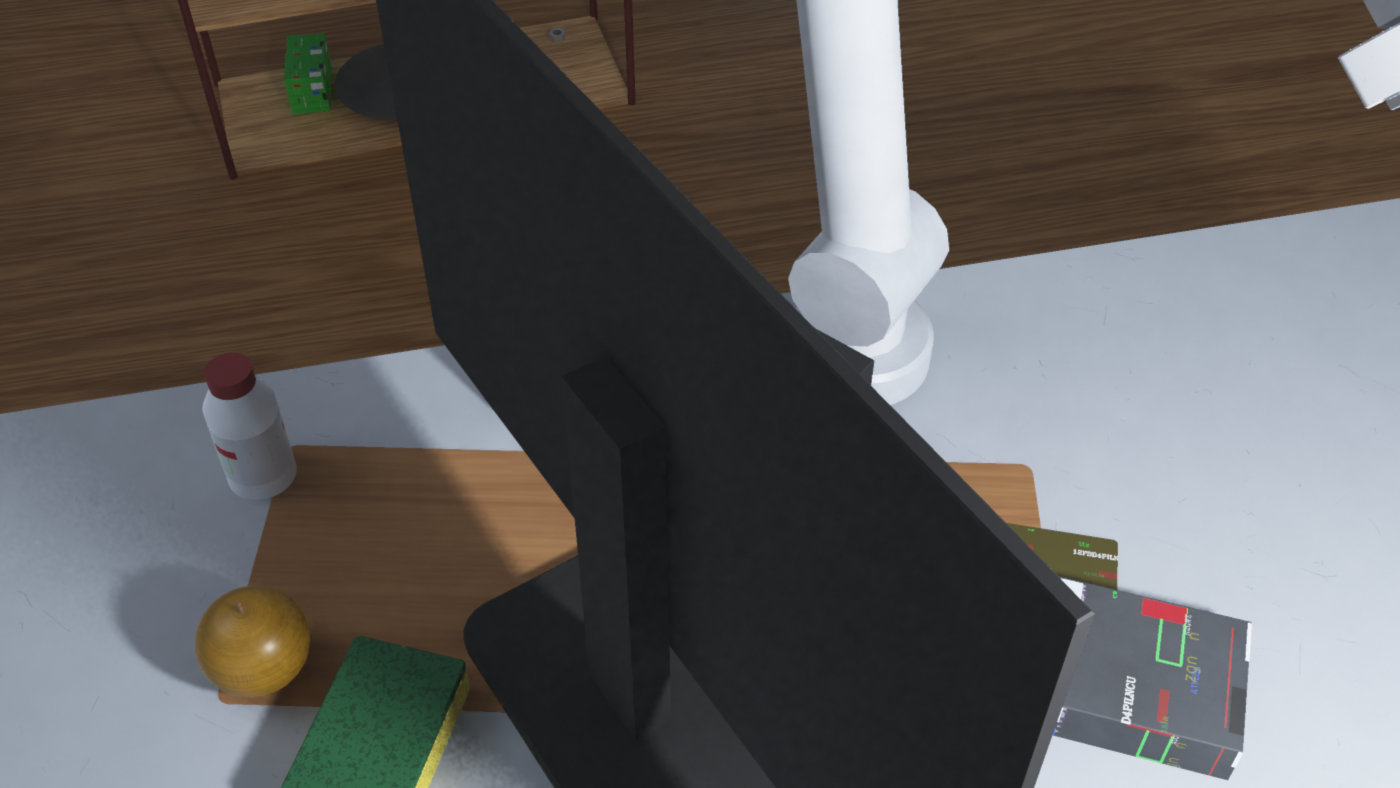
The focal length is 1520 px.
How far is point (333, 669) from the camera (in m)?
0.951
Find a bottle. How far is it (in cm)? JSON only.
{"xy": [247, 428], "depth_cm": 98.8}
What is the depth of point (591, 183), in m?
0.673
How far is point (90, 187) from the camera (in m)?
2.472
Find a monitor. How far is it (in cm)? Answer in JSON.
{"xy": [702, 473], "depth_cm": 70.4}
